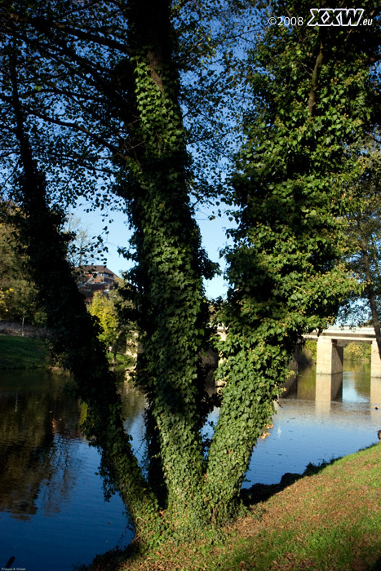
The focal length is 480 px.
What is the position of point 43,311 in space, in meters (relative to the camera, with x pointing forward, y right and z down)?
(9.38, -2.86, 0.50)

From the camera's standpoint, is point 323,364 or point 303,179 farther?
point 323,364

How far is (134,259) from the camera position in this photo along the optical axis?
33.9 ft

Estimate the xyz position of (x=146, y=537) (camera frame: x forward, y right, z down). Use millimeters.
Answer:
(8305, -759, 4336)

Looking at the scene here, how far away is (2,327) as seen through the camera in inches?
1881

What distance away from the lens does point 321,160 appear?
28.6 feet

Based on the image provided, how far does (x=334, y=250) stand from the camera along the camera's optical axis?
8547 millimetres

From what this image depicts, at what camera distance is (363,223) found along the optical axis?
19.2m

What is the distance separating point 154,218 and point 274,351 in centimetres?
319

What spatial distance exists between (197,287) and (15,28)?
20.9ft

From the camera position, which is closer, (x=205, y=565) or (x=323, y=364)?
(x=205, y=565)

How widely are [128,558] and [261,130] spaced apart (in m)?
7.88

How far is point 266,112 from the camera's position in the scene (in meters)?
9.48

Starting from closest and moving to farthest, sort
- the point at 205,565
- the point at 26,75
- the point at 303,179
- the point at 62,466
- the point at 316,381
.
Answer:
the point at 205,565 → the point at 303,179 → the point at 26,75 → the point at 62,466 → the point at 316,381

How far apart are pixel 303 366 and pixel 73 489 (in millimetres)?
62923

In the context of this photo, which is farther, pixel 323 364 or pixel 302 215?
pixel 323 364

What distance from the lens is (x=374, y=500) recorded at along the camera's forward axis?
863cm

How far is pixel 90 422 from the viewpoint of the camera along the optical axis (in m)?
8.76

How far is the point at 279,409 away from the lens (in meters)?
29.0

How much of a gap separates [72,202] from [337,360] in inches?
2176

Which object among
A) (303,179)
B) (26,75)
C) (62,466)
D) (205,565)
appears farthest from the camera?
(62,466)

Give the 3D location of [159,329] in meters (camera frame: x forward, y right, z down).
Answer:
(8.74, -0.56, 0.81)

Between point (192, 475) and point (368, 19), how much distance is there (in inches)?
348
